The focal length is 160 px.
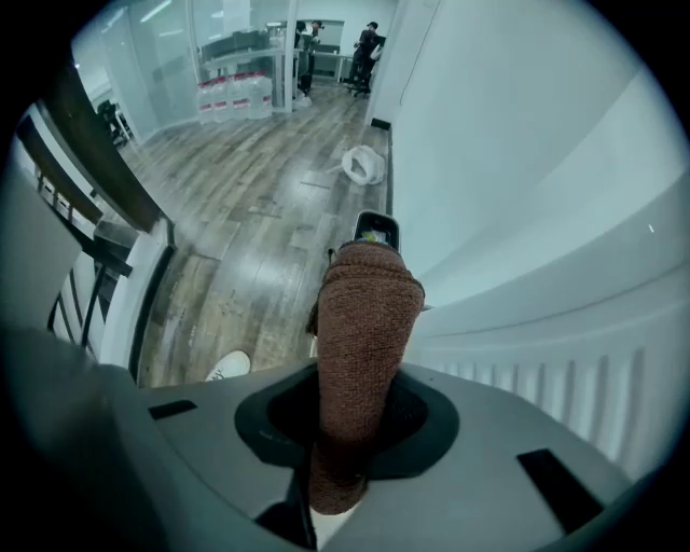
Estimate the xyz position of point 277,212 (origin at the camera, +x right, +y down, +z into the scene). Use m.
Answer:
(-0.374, -0.342, 0.787)

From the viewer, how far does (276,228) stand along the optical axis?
75.4 centimetres

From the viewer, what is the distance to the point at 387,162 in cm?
113.4

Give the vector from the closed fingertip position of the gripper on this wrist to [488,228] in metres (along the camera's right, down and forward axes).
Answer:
(0.237, -0.134, 0.106)

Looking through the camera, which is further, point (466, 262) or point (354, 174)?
point (354, 174)

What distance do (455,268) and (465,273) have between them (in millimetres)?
33

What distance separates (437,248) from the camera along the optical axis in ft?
1.17

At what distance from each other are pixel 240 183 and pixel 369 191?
31.97 inches

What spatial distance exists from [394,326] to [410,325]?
0.035ft

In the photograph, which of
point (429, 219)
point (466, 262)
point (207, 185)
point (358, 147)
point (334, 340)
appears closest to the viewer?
point (334, 340)

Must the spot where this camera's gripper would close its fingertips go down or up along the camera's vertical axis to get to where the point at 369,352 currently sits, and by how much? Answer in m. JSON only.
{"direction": "up", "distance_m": 0.021}

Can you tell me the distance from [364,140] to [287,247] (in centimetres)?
131.4

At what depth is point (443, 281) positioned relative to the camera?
401 mm

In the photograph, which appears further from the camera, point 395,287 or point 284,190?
point 284,190

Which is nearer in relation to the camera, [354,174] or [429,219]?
[429,219]

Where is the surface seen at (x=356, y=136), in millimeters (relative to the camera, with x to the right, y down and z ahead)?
(73, -1338, 1256)

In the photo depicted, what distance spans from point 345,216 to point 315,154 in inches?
25.62

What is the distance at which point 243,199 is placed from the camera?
0.78m

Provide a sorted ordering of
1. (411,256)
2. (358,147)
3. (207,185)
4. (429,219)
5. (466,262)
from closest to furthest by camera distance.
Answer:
(466,262) < (429,219) < (411,256) < (207,185) < (358,147)

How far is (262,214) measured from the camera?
2.520 feet

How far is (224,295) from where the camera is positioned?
0.59 metres

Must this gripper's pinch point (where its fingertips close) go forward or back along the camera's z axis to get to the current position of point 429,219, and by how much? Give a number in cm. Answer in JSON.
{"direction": "forward", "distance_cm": 30.5}

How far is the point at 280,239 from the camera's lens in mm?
734

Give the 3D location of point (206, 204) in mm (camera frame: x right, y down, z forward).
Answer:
(-835, -432, 729)

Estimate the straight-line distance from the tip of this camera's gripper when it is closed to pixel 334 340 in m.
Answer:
0.04

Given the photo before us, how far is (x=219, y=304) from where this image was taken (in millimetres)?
578

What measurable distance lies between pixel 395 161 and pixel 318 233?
0.74 meters
